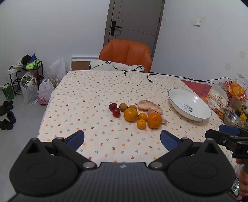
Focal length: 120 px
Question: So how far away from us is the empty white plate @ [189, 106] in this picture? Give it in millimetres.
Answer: That's 431 millimetres.

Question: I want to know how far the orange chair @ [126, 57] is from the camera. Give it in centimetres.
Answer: The orange chair @ [126, 57] sits about 101.0 centimetres away.

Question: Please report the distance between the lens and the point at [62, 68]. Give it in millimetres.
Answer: It's roughly 1361 millimetres from the lens.

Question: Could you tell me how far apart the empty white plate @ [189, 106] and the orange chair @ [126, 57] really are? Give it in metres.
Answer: Around 0.772 metres.

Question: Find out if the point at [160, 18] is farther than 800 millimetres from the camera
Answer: yes

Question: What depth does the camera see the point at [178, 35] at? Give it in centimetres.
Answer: About 119.0 centimetres.

